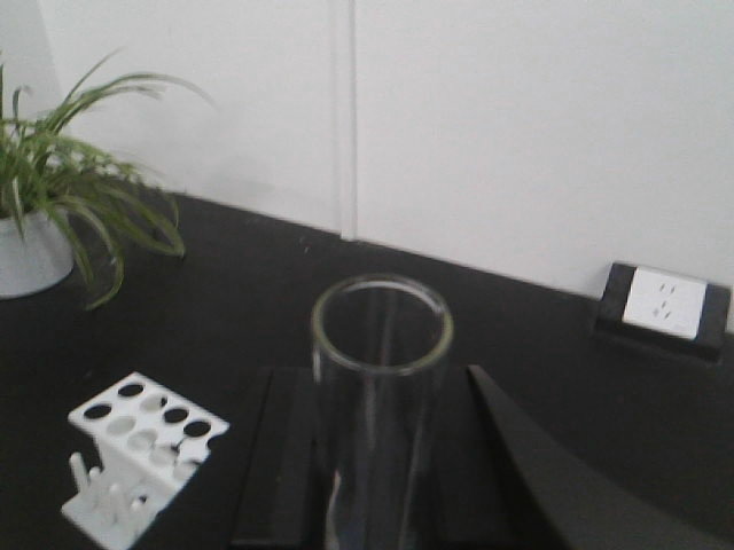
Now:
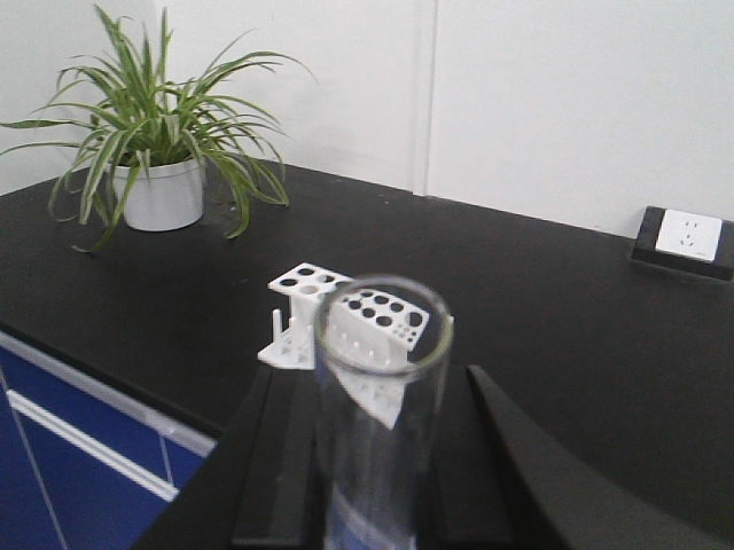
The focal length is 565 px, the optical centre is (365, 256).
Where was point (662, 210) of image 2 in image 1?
[631, 268]
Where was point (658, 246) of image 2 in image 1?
[627, 317]
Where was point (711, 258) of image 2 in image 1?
[693, 334]
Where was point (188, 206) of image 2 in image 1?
[45, 266]
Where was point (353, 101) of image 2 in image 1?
[267, 126]
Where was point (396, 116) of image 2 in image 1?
[316, 145]
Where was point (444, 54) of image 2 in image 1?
[365, 72]
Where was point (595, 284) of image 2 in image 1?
[545, 372]
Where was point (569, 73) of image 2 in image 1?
[513, 98]
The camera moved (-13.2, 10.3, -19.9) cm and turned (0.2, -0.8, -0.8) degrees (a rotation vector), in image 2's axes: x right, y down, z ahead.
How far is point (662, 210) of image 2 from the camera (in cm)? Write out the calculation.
In image 1: (631, 268)
Lens distortion: small
With the camera's turn undone = (631, 268) rotated by (-0.2, 0.8, 0.8) degrees = (641, 274)
Shift in y = 274 − 210 = 64 px
Pixels from centre = 274 − 256 = 18 px
Depth = (focal length × move down − pixels from centre × move ahead) / shift = (565 × 10.3 − 18 × (-19.9)) / 64 = (5819.5 − (-358.2)) / 64 = 6177.7 / 64 = 96.5 cm
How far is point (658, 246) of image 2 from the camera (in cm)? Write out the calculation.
In image 1: (627, 317)
Lens distortion: small
With the camera's turn undone = (627, 317) rotated by (-0.2, 0.8, 0.8) degrees = (636, 323)
Shift in y = 323 − 246 = 77 px
Pixels from centre = 323 − 256 = 67 px
Depth = (focal length × move down − pixels from centre × move ahead) / shift = (565 × 10.3 − 67 × (-19.9)) / 77 = (5819.5 − (-1333.3)) / 77 = 7152.8 / 77 = 92.9 cm
